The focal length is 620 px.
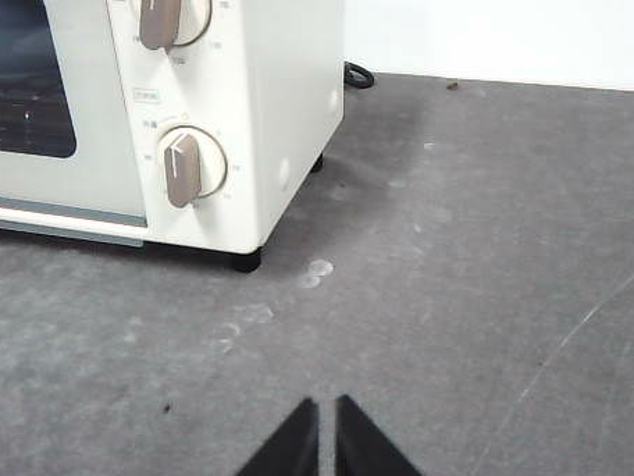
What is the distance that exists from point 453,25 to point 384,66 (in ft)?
0.273

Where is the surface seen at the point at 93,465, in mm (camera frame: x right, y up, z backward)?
(-90, -92, -251)

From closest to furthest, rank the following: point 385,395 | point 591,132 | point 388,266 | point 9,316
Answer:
point 385,395 → point 9,316 → point 388,266 → point 591,132

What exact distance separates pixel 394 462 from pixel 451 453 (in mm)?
179

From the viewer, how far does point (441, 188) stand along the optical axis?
1.523 ft

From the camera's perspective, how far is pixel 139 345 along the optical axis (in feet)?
1.028

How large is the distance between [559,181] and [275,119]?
0.819ft

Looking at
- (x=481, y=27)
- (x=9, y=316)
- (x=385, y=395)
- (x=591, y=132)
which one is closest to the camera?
(x=385, y=395)

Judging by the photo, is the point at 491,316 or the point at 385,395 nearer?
the point at 385,395

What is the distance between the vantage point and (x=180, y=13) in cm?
27.3

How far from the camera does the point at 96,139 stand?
0.326 metres

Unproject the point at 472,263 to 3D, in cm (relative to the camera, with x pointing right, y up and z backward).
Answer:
(9.4, -1.6, -37.7)

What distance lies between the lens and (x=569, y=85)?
0.662m

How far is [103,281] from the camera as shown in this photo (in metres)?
0.360

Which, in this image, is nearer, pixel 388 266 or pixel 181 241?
pixel 181 241

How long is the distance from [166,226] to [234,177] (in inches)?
2.11

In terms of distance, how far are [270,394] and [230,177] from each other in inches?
4.25

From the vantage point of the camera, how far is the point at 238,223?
12.89 inches

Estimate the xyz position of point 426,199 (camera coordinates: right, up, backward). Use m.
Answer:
(0.078, 0.027, -0.449)

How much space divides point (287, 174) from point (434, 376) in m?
0.143

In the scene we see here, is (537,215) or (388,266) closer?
(388,266)

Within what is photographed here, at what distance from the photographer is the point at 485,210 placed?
0.435 metres

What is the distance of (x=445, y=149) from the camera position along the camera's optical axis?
20.70 inches
